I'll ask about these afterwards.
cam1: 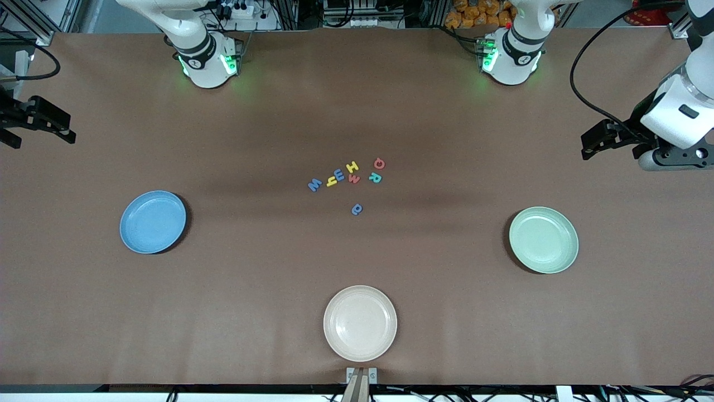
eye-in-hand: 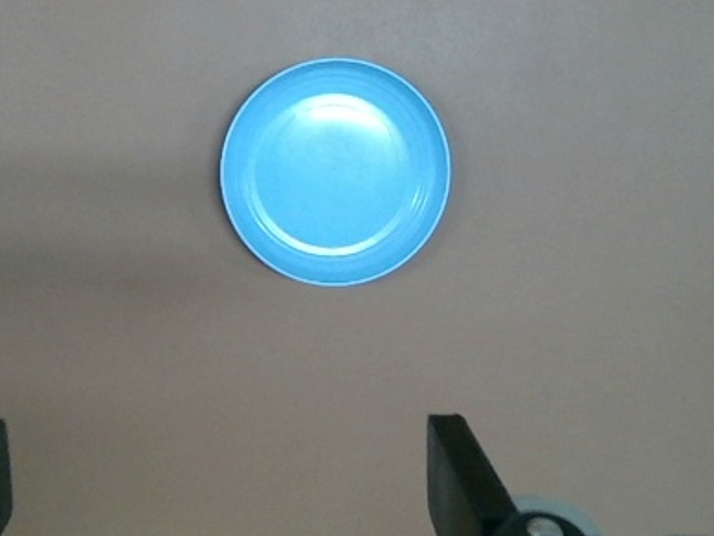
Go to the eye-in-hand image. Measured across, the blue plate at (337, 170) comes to 20.0 cm.
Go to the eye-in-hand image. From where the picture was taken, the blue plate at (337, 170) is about 62.7 cm away.
